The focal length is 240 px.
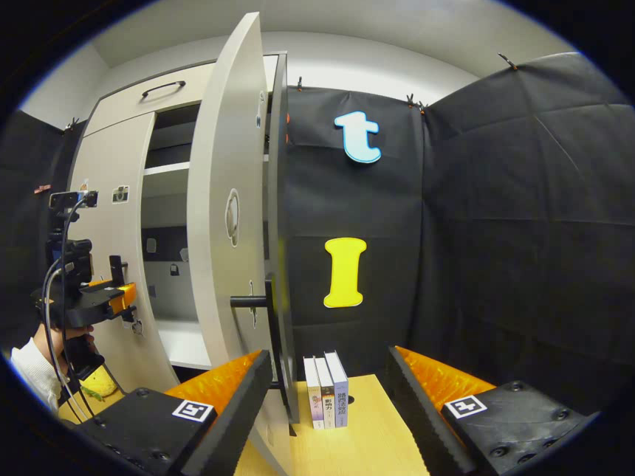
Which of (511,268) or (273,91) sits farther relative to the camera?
(511,268)

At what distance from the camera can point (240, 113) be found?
187 mm

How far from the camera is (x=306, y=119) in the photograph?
88.7 cm

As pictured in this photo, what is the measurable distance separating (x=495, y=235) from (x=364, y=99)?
0.90 meters

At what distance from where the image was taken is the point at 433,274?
36.61 inches

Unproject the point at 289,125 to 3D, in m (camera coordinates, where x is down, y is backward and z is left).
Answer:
(-0.530, -0.874, 0.121)

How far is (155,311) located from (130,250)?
16.83 inches

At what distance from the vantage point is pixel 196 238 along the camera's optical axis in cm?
13.0

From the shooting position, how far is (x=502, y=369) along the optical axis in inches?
18.87

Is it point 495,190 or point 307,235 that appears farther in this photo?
point 307,235

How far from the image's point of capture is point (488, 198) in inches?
25.59

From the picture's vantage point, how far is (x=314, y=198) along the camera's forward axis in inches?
35.42

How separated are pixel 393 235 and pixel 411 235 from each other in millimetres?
92

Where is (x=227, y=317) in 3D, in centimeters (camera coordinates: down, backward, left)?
(6.3, -15.1, 6.4)

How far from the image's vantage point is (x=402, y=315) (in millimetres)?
988

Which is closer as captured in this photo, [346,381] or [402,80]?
[346,381]

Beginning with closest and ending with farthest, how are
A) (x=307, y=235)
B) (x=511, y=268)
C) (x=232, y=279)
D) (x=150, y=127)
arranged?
1. (x=232, y=279)
2. (x=150, y=127)
3. (x=511, y=268)
4. (x=307, y=235)

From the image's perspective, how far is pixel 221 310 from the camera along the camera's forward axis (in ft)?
0.46

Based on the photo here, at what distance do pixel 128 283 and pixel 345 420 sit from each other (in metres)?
0.65

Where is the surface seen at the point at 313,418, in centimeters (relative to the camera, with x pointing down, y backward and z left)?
(52.3, -44.1, 1.7)

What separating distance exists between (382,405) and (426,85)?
183.5 cm

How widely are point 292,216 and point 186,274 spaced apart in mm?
448

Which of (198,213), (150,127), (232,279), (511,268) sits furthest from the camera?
(511,268)
